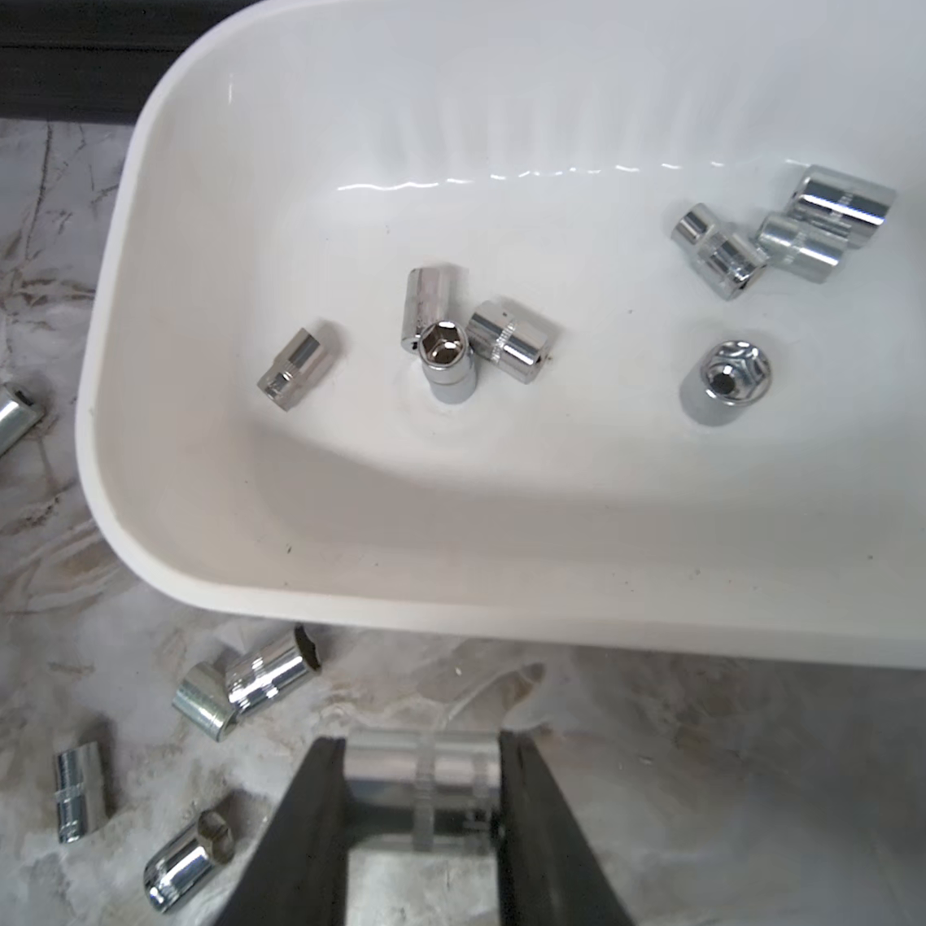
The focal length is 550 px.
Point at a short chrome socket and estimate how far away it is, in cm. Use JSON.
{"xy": [726, 383], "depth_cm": 16.3}
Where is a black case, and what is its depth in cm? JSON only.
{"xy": [58, 44], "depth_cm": 20.7}
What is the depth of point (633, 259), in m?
0.19
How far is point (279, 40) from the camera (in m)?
0.17
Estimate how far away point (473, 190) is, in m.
0.21
